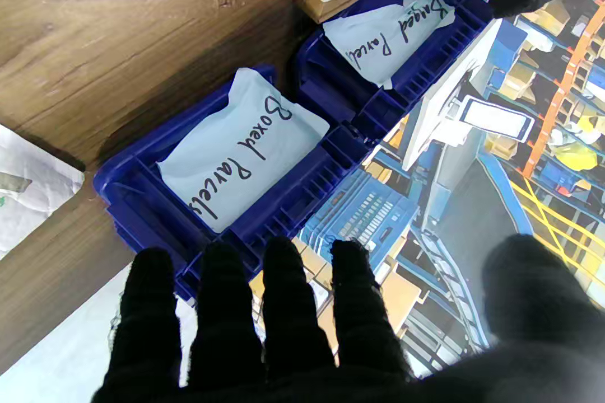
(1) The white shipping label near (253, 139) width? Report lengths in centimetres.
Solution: Roughly 8.1 centimetres.
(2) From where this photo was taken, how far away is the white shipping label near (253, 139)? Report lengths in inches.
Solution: Roughly 10.4 inches.
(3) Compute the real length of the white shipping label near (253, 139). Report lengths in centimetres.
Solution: Roughly 12.6 centimetres.
